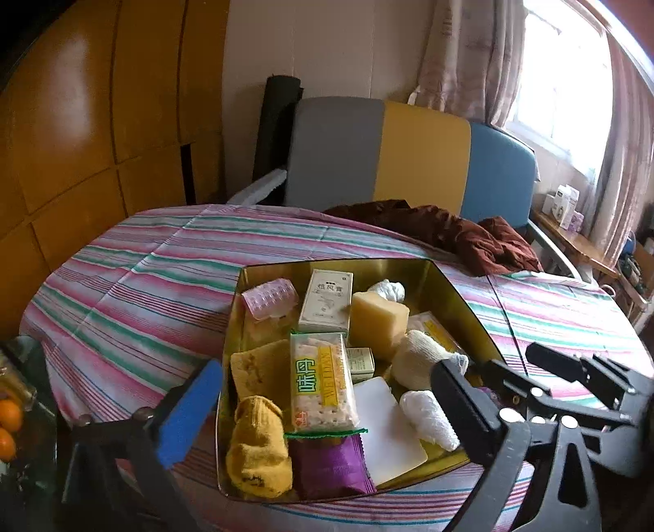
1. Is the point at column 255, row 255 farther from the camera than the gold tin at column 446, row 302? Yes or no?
yes
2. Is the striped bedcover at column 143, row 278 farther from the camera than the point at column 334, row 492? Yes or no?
yes
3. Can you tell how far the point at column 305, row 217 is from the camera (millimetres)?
565 mm
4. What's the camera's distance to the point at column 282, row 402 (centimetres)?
19.4 cm
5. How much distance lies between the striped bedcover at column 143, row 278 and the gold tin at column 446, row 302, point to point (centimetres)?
49.6 cm
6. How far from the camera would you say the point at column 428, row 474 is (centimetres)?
16.6 cm
